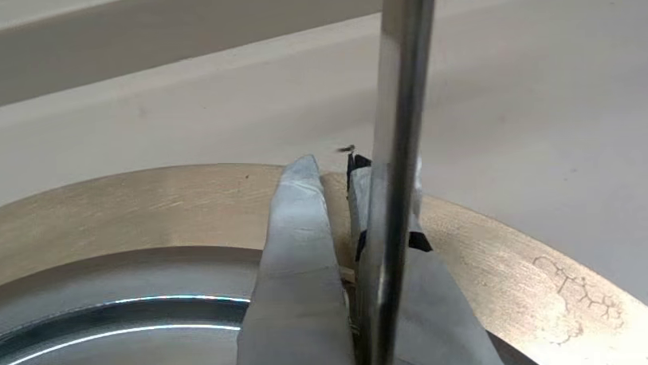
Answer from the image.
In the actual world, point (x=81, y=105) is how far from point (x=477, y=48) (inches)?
~4.7 inches
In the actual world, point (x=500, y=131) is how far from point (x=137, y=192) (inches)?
~3.8 inches
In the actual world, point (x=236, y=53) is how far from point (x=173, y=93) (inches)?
~0.9 inches
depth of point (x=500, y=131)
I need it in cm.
~14.2 centimeters
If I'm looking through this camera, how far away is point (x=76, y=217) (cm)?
~11.9 centimeters
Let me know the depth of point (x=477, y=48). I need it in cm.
~15.6 centimeters
